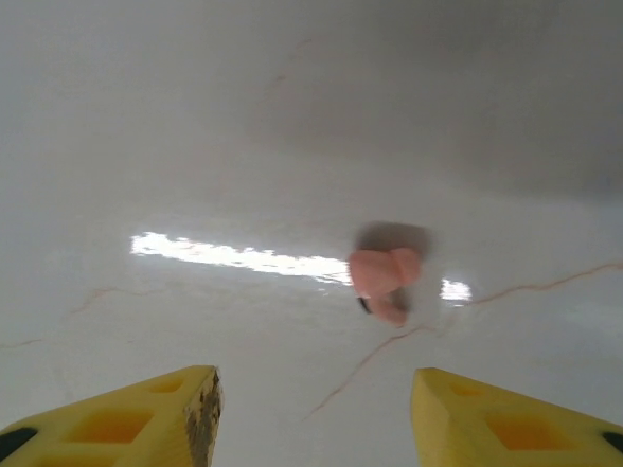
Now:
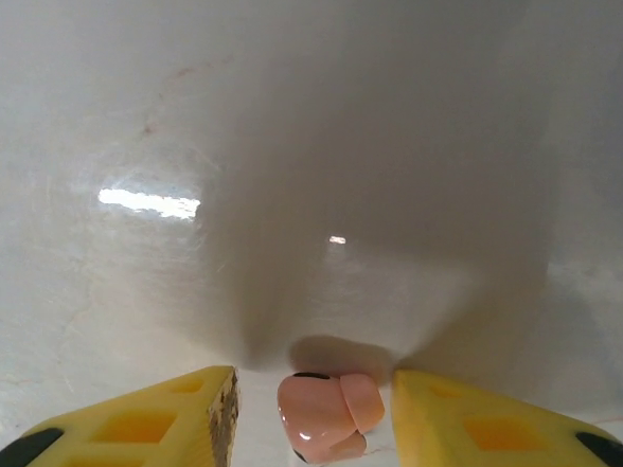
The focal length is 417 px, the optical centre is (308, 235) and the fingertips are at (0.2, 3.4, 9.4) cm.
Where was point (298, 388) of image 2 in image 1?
[362, 257]
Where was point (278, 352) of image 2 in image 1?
[345, 233]
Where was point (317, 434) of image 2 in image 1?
[377, 287]
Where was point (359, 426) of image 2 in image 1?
[407, 282]
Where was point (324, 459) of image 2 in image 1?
[382, 308]
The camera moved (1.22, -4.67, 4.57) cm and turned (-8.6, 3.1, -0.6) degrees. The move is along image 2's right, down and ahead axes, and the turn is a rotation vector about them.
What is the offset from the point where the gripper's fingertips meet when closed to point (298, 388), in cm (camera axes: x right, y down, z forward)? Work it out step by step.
Same point in image 1: (362, 257)
Lens distortion: small
Corrected for the turn = (362, 257) rotated by (8.6, -3.1, 0.6) degrees = (339, 195)
Shift in y = 195 − 388 = -193 px
Pixels from centre = 195 − 235 = -40 px
Depth = (focal length × move down − pixels from centre × move ahead) ÷ shift = (417 × (-4.67) − (-40) × 4.57) ÷ (-193) = (-1947.39 − (-182.8)) ÷ (-193) = -1764.59 ÷ (-193) = 9.1 cm
Right of the camera = (x − centre x) × depth ÷ focal length = (298 − 308) × 9.1 ÷ 417 = -0.2 cm
Down from the camera = (y − centre y) × depth ÷ focal length = (388 − 235) × 9.1 ÷ 417 = 3.3 cm
From the fingertips = (right, down, depth) − fingertips = (-0.2, 3.3, 9.1) − (0.2, 3.4, 9.4) = (-0.4, -0.1, -0.3) cm
If I closed now, would that point be between the fingertips? yes
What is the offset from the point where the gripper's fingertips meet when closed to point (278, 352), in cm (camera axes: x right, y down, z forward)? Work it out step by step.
Same point in image 1: (345, 233)
Lens distortion: small
Corrected for the turn = (345, 233) rotated by (8.6, -3.1, 0.6) degrees = (323, 170)
Shift in y = 170 − 352 = -182 px
Pixels from centre = 170 − 235 = -65 px
Depth = (focal length × move down − pixels from centre × move ahead) ÷ shift = (417 × (-4.67) − (-65) × 4.57) ÷ (-182) = (-1947.39 − (-297.05)) ÷ (-182) = -1650.34 ÷ (-182) = 9.1 cm
Right of the camera = (x − centre x) × depth ÷ focal length = (278 − 308) × 9.1 ÷ 417 = -0.7 cm
Down from the camera = (y − centre y) × depth ÷ focal length = (352 − 235) × 9.1 ÷ 417 = 2.6 cm
From the fingertips = (right, down, depth) − fingertips = (-0.7, 2.6, 9.1) − (0.2, 3.4, 9.4) = (-0.9, -0.8, -0.3) cm
If I closed now, would that point be between the fingertips? yes
